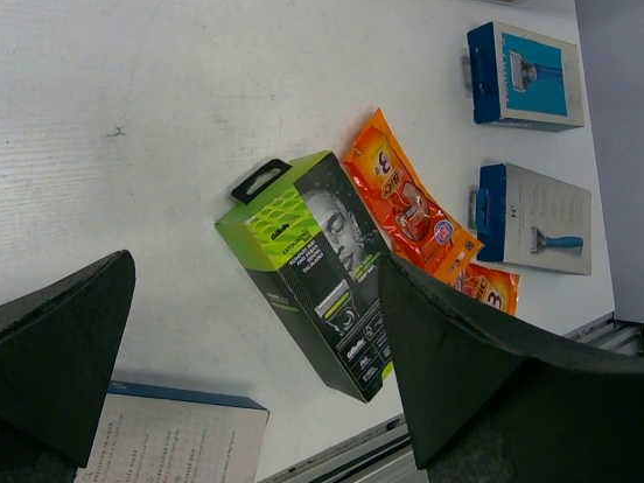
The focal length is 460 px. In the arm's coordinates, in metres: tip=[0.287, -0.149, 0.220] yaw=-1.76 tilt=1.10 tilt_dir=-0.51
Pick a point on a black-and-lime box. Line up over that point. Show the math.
Black-and-lime box: at (300, 229)
Spot straight below the gripper: (118, 262)
Offset right in the picture ≈ 0.117 m
Offset up in the picture ≈ 0.026 m
Picture right, in the arm's axes = (cos(yaw), sin(yaw)) = (cos(-1.76), sin(-1.76)) = (-0.188, -0.982)
Picture up, in the arm's axes = (-sin(yaw), cos(yaw)) = (0.982, -0.188)
Move = offset right · picture right + offset up · picture up = 0.117 · (-0.188, -0.982) + 0.026 · (0.982, -0.188) = (0.004, -0.120) m
Target = tip + move = (0.287, -0.149) + (0.004, -0.120) = (0.291, -0.269) m
Distance to move = √(0.004² + (-0.120)²) = 0.120 m
Lined up before moving (within 0.02 m)? 0.120 ≥ 0.02, so no
